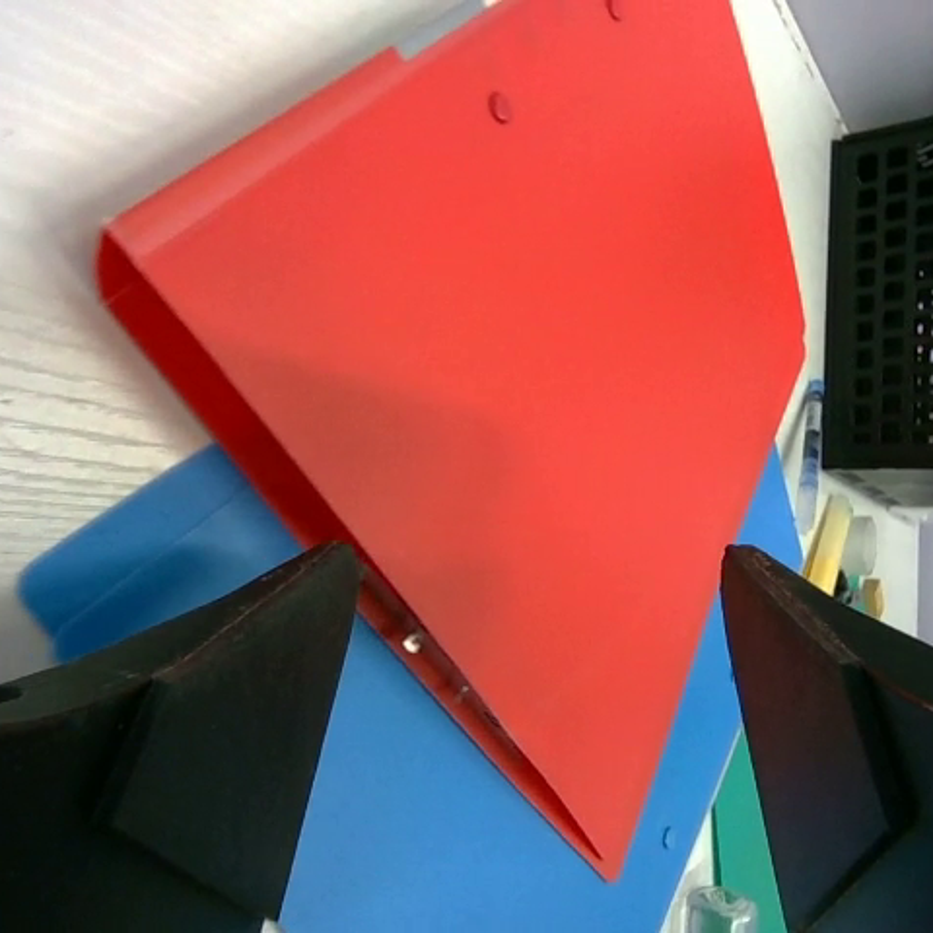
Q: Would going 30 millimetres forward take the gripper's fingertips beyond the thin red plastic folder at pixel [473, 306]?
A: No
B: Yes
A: A: No
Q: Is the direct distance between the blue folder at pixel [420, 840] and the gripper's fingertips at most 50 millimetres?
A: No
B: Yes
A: A: No
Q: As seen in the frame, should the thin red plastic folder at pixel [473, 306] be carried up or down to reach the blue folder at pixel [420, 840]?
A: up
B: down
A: B: down
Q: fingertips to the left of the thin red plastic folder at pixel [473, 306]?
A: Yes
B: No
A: B: No
